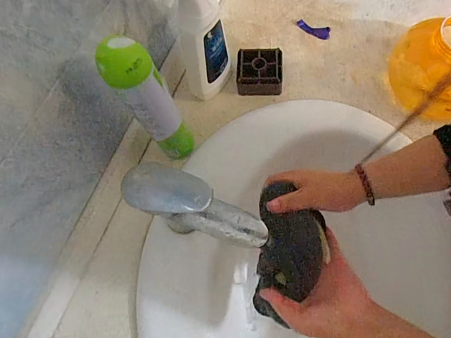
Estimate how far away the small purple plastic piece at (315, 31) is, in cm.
62.9
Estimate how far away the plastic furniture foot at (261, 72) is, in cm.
56.4
